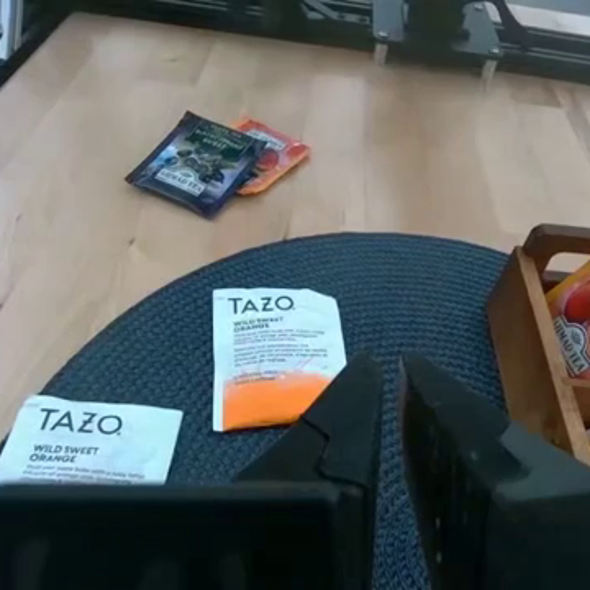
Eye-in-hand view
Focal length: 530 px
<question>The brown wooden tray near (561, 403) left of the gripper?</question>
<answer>no</answer>
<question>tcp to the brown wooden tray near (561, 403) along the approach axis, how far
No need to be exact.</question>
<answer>Approximately 0.09 m.</answer>
